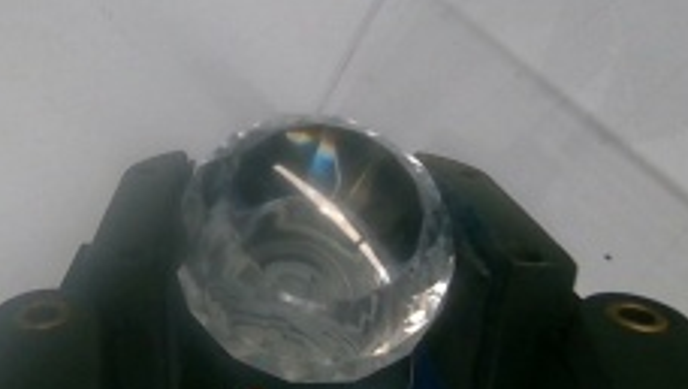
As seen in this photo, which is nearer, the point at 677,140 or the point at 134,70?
the point at 134,70

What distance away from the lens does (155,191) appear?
0.297 ft

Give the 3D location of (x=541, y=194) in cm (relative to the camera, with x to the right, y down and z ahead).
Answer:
(5.2, 0.0, 18.4)

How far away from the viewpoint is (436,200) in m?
0.090

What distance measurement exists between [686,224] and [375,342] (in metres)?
0.136

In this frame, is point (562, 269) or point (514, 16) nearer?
point (562, 269)

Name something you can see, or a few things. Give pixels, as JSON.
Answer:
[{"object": "clear faceted crystal-like knob", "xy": [312, 245]}]

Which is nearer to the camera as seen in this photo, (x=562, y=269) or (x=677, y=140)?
(x=562, y=269)

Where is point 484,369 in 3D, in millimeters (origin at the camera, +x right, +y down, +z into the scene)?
(17, 21, 83)

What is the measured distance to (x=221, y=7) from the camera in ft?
0.651

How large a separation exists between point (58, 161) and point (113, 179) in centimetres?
1.6

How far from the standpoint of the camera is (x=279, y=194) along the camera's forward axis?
8.9 centimetres

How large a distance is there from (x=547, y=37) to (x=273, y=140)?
0.485ft

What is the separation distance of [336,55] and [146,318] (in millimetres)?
136

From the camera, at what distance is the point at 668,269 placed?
0.179 meters

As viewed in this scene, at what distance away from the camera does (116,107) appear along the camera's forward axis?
174mm

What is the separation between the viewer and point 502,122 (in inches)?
7.65

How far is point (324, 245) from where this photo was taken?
0.286ft
